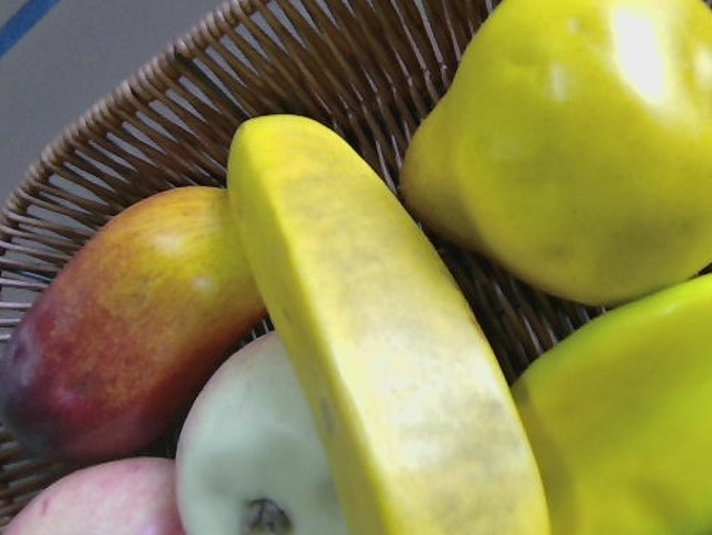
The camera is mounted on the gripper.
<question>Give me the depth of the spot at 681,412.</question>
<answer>130 mm.</answer>
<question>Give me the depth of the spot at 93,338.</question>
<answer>204 mm.</answer>
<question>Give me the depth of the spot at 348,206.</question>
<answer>139 mm.</answer>
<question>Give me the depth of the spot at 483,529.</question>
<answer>110 mm.</answer>
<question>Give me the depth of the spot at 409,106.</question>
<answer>215 mm.</answer>
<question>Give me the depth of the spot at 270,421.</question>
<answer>161 mm.</answer>
